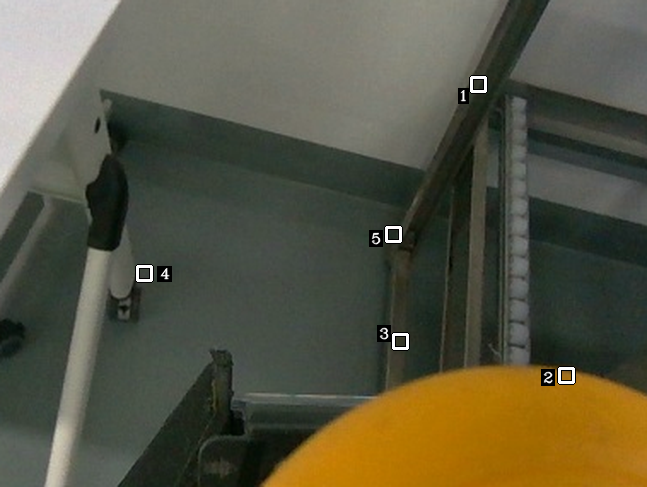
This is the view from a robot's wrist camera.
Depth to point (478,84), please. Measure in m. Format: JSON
{"value_m": 0.99}
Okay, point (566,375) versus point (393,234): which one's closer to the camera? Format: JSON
{"value": "point (566,375)"}
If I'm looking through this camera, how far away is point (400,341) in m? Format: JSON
{"value_m": 1.17}
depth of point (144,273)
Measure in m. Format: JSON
{"value_m": 1.23}
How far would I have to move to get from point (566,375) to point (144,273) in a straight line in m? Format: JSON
{"value_m": 1.21}
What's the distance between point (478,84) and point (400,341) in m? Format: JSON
{"value_m": 0.44}
